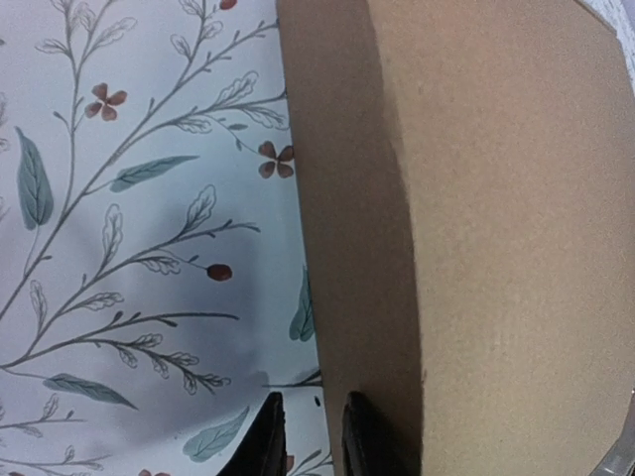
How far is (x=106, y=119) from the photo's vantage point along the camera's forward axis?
9.2 centimetres

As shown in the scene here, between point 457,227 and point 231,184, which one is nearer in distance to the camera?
point 457,227

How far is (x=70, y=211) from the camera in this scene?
0.291 ft

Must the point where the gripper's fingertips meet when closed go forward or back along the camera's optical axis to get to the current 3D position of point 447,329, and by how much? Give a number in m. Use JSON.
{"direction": "back", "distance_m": 0.031}

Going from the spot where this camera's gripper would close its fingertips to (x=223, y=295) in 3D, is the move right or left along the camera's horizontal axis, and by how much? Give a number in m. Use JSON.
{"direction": "left", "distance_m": 0.030}

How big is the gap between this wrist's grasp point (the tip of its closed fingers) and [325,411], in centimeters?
3.5

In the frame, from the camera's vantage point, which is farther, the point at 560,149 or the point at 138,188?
the point at 138,188

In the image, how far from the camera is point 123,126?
94 mm

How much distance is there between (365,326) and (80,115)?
0.109m

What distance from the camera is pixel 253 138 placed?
0.110 meters

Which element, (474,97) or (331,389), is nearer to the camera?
(474,97)

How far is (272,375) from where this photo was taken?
114mm

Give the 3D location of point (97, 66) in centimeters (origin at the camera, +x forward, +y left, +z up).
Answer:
(8.9, 7.3, 5.6)

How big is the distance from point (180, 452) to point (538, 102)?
0.158 m

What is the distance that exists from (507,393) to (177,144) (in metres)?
0.117

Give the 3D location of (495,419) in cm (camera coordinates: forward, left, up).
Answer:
(6.4, -4.3, -4.4)

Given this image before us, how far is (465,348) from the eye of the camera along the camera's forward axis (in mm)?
62

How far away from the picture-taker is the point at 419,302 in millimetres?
61

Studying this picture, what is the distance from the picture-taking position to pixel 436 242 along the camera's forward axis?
2.39 inches

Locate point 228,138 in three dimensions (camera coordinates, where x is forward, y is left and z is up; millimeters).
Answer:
(107, 28, 31)

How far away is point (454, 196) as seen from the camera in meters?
0.061

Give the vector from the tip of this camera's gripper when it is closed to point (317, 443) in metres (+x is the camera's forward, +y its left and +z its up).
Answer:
(0.028, -0.001, -0.034)

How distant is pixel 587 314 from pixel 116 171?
0.483ft

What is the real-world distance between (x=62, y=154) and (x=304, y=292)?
0.315ft

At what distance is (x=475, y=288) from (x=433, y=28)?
0.182 ft
